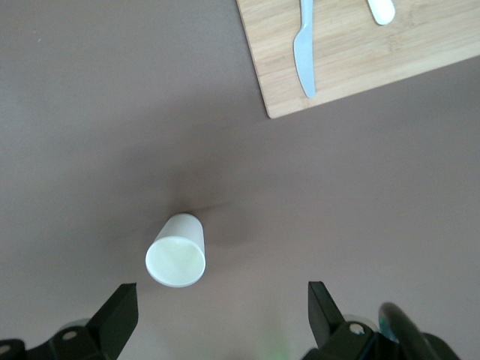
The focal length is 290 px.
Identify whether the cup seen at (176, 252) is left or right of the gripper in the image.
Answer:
left
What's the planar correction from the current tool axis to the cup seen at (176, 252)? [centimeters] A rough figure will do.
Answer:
left by 8, down by 6
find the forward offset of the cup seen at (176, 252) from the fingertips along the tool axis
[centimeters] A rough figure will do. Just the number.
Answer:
23
